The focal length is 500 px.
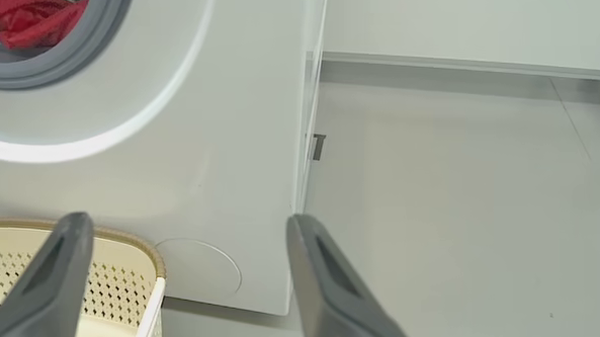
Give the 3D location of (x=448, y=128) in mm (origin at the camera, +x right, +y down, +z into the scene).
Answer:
(263, -71, 1019)

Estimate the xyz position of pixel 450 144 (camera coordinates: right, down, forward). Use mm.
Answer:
(255, -39, 971)

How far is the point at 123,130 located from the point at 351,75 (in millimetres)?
806

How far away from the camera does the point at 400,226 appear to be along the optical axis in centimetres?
77.5

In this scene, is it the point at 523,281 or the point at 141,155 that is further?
the point at 523,281

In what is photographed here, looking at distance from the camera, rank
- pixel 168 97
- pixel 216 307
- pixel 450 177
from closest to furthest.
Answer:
pixel 168 97, pixel 216 307, pixel 450 177

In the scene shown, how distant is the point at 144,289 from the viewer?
1.701 feet

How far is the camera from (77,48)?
414 mm

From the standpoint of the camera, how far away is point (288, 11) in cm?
38.1

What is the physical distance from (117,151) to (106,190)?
5.5 centimetres

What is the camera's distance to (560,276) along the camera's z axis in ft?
2.36

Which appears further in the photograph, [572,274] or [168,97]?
[572,274]

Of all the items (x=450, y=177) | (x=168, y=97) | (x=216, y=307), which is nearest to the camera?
(x=168, y=97)

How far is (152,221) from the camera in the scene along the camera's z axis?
1.657 feet

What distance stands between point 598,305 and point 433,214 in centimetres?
22.6

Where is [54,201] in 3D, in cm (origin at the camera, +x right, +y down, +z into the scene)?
(-26.6, 3.3, 49.7)

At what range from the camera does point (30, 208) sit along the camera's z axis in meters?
0.51

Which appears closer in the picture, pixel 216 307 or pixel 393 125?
pixel 216 307

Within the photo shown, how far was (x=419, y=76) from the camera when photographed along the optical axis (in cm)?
119.5

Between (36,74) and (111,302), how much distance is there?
0.898 ft

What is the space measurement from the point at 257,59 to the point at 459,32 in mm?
705

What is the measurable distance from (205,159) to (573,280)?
1.718 ft

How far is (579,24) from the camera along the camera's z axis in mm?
1001
